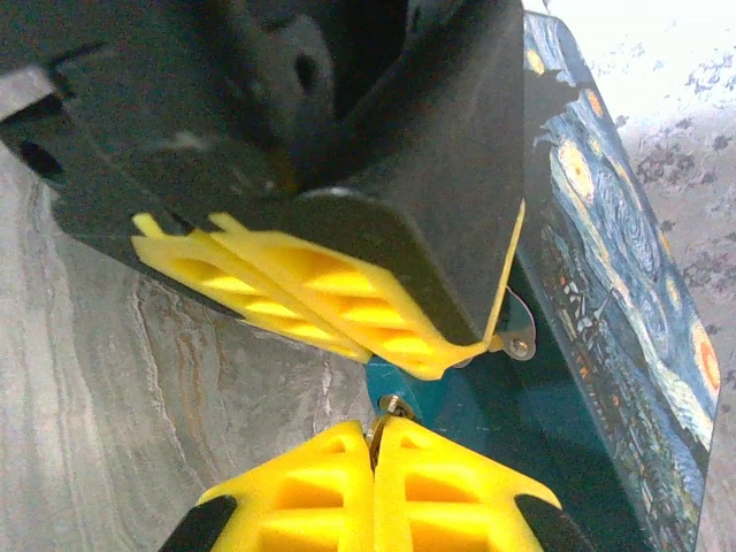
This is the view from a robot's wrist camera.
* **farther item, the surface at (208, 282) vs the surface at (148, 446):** The surface at (148, 446)
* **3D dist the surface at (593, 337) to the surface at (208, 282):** 0.102 m
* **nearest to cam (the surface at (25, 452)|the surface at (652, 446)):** The surface at (25, 452)
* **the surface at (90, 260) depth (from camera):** 0.115 m
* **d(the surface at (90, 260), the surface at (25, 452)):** 0.046 m
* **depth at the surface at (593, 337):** 0.122 m
